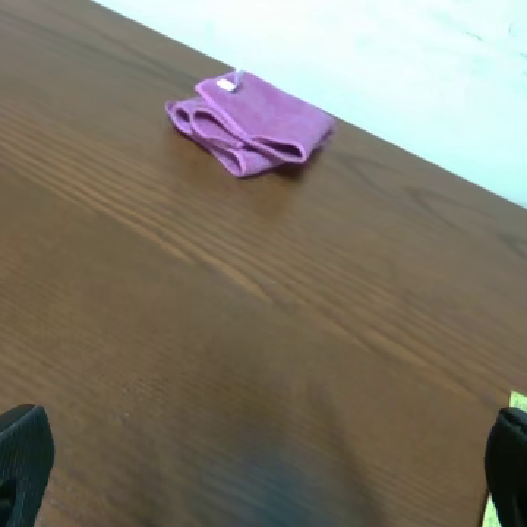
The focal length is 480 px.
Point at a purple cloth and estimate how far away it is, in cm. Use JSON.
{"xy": [259, 129], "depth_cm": 42.7}
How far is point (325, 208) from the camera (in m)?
0.438
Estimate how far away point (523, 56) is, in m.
0.523
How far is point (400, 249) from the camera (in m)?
0.431
